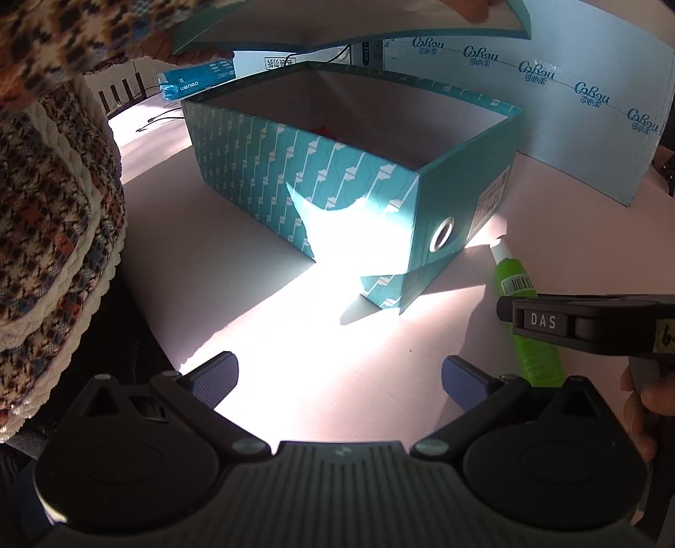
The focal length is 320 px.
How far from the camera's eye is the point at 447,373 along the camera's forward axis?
12.4 cm

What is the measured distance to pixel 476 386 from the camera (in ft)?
0.33

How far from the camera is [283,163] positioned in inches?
8.08

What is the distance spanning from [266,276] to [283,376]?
0.289ft

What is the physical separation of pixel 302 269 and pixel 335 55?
0.46 m

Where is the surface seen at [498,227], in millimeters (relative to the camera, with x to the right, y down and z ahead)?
(158, -53, 282)

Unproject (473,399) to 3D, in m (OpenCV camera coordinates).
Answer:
(0.048, 0.043, 0.101)

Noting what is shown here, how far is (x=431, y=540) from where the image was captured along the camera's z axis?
34 mm

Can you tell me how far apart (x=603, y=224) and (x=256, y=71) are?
0.81 meters

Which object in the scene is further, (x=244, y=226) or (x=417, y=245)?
(x=244, y=226)

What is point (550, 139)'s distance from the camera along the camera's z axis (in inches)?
13.62

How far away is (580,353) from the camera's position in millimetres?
186

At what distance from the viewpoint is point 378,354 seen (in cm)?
20.0

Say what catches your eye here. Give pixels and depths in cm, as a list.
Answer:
- teal shoe box (337, 177): 17.6 cm
- green tube (538, 361): 16.2 cm
- blue packet (198, 80): 72.4 cm
- large light blue carton (569, 105): 29.1 cm

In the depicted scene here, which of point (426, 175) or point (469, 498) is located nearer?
point (469, 498)

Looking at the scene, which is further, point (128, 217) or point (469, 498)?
point (128, 217)

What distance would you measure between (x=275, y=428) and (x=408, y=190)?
0.15m

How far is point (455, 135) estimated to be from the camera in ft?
0.96
